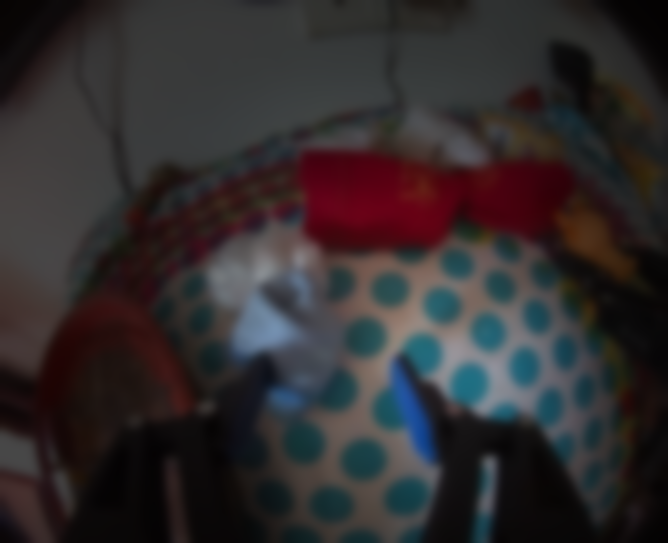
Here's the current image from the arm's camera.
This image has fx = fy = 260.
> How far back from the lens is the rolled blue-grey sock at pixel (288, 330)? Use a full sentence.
The distance between the camera and the rolled blue-grey sock at pixel (288, 330) comes out to 4.4 in.
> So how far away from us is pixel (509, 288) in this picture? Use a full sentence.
The distance from the camera to pixel (509, 288) is 5.5 in.
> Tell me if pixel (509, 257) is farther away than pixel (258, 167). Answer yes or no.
No.
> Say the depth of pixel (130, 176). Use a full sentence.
The camera is separated from pixel (130, 176) by 9.7 in.
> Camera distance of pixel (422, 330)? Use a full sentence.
Along the camera's viewing axis, pixel (422, 330) is 5.5 in out.
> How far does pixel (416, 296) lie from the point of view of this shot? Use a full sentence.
In camera coordinates, pixel (416, 296) has a depth of 5.9 in.
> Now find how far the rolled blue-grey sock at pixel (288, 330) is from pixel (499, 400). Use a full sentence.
Between pixel (499, 400) and the rolled blue-grey sock at pixel (288, 330), the distance is 4.8 in.
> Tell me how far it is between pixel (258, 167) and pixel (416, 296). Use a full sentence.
As the crow flies, pixel (258, 167) to pixel (416, 296) is 8.2 in.
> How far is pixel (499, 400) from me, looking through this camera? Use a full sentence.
The camera sees pixel (499, 400) at a depth of 4.4 in.
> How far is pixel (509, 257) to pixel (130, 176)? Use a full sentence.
A straight line from pixel (509, 257) to pixel (130, 176) would be 17.0 in long.
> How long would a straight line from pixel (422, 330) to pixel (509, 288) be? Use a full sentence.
Going straight from pixel (422, 330) to pixel (509, 288) covers 2.7 in.
